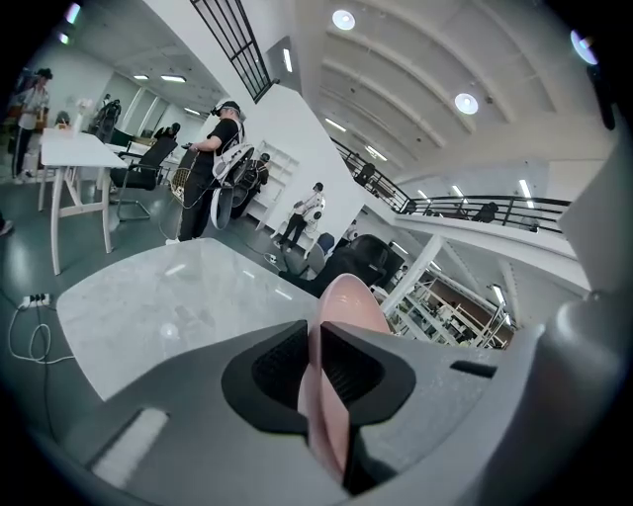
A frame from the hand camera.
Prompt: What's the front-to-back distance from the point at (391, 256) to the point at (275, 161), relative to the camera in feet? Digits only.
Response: 5.2

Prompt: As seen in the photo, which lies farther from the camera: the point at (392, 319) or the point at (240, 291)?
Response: point at (392, 319)

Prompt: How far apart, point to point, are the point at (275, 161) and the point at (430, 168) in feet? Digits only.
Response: 19.0

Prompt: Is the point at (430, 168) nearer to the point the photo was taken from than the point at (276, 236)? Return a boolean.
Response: false

